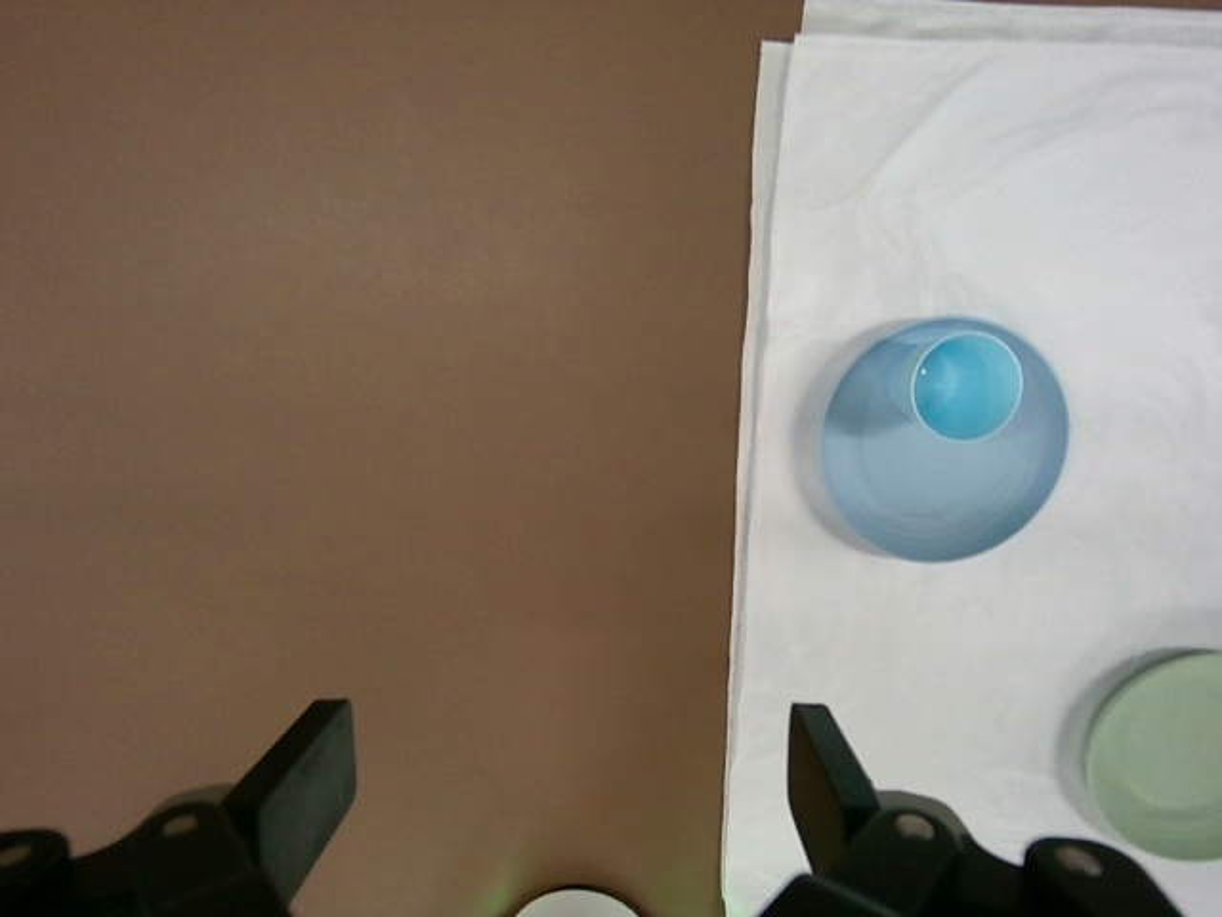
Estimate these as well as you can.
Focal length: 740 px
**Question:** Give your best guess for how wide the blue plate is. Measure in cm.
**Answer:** 19.5 cm or so.

